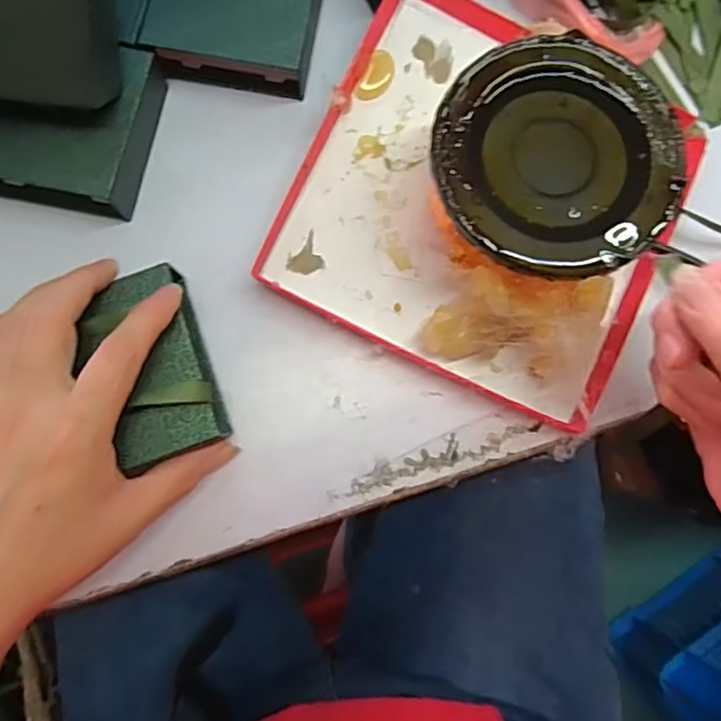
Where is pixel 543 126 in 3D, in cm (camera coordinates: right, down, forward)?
(8.8, -11.3, 28.6)

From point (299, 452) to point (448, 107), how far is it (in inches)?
7.57

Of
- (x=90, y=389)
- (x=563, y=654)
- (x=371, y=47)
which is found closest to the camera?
(x=90, y=389)

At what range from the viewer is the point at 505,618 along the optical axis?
450mm

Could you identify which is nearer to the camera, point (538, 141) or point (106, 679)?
point (538, 141)

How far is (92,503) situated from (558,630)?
1.065 feet

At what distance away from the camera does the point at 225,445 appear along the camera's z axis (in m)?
0.323

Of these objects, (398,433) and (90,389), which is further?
(398,433)

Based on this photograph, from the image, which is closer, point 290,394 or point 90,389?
point 90,389

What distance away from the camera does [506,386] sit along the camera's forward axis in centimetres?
34.9

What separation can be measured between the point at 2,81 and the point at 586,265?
0.969 feet

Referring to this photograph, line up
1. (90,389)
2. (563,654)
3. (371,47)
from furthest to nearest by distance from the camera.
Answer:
(563,654) > (371,47) > (90,389)

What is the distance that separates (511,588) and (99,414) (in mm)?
310

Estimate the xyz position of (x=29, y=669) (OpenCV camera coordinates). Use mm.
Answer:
(-285, 260, 575)

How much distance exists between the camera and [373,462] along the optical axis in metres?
0.342

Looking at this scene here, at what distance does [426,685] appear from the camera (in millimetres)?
442

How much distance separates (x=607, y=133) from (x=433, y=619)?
1.103ft

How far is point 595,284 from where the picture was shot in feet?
1.046

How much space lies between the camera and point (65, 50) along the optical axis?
282 mm

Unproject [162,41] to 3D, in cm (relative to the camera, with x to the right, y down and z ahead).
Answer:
(-11.3, -18.3, 33.1)

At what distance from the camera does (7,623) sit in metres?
0.266

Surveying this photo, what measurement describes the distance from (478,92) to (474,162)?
3.5 cm

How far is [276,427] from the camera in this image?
34.2 cm
